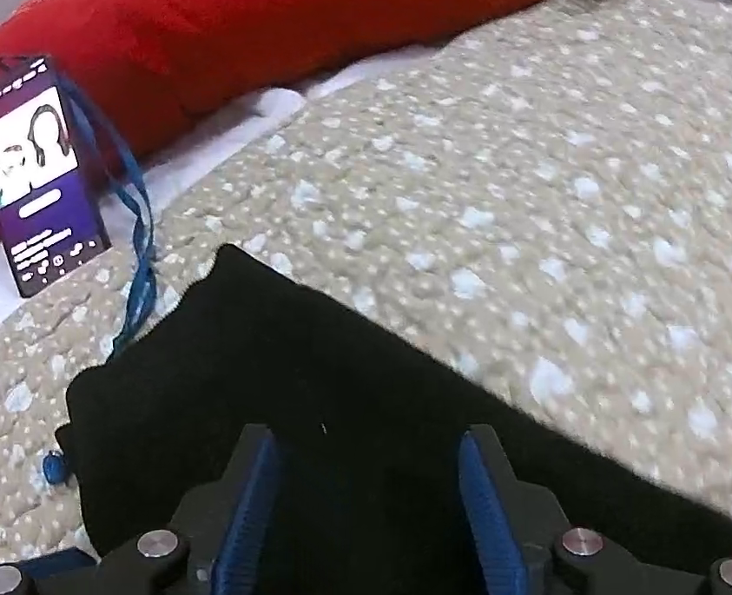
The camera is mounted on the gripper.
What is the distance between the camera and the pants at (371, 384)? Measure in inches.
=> Looks like 7.0 inches.
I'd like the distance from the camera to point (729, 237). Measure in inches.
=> That's 8.4 inches.
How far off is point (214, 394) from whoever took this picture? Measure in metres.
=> Somewhere near 0.187 metres.
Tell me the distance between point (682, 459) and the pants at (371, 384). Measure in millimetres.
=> approx 112 millimetres
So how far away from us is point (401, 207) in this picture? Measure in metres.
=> 0.266 metres.
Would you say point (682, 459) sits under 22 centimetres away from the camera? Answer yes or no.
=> Yes.
